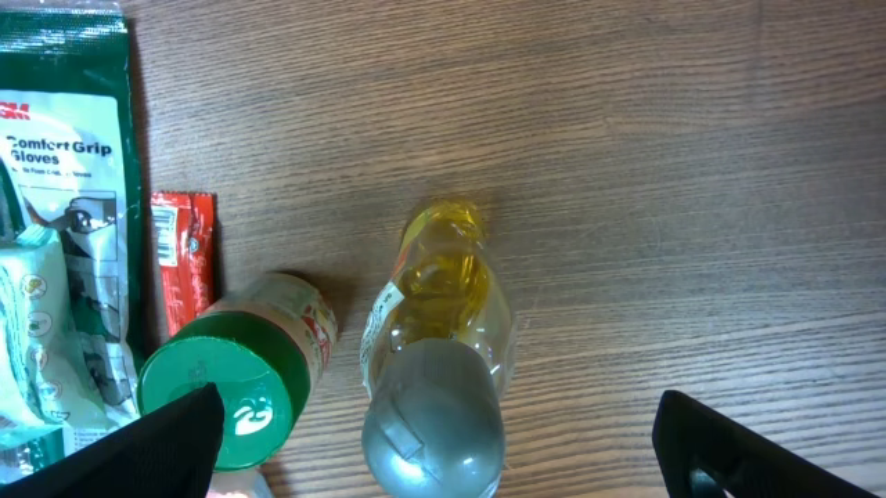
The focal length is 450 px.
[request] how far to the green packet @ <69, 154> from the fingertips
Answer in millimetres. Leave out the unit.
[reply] 243
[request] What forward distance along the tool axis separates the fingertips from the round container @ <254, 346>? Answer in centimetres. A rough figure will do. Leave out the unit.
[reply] 7
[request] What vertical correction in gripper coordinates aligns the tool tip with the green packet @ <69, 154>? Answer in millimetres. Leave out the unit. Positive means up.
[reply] 21
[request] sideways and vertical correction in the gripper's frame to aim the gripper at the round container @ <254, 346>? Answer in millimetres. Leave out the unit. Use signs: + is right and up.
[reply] (-74, -39)
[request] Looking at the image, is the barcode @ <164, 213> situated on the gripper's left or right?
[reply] left
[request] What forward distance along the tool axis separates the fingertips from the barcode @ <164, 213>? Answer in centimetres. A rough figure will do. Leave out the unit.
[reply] 15
